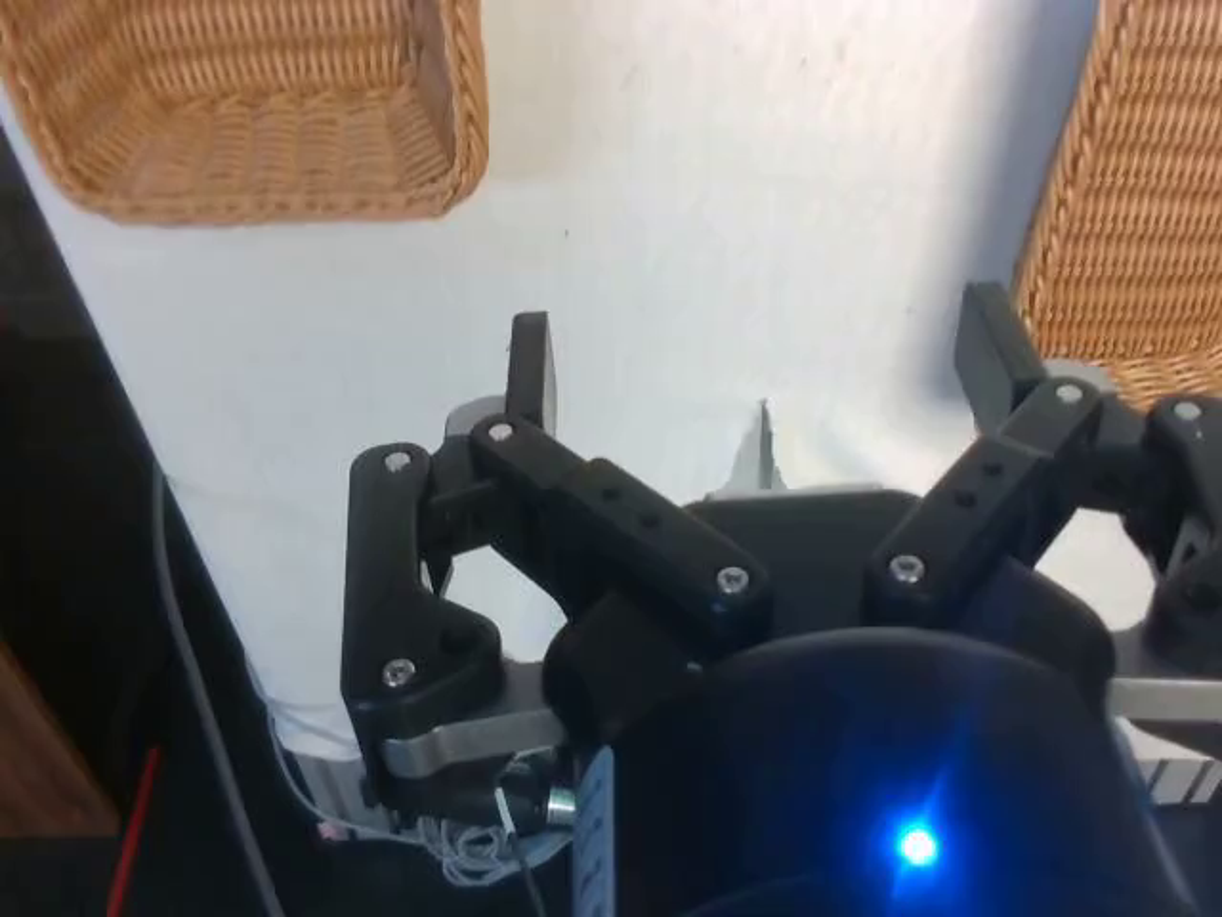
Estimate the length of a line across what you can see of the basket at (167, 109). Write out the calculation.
True span ≈ 19.9 cm
Opposite edges: (18, 111), (485, 111)
Span in the image = 485 - 18 = 467 px
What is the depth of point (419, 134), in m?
0.535
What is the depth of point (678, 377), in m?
0.687
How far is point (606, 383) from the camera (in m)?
0.690
